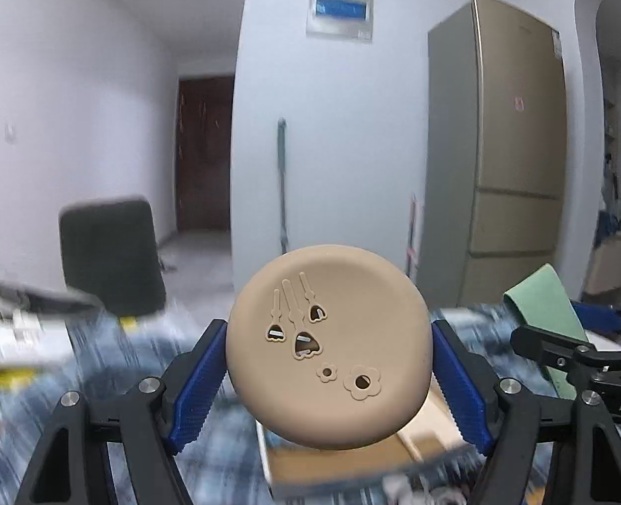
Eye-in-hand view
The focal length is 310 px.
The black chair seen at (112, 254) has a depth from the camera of 86.2 centimeters.
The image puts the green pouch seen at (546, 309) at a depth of 15.1 centimeters.
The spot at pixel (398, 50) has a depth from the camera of 123.3 centimeters.
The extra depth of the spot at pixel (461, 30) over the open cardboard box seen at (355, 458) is 63.3 centimeters.
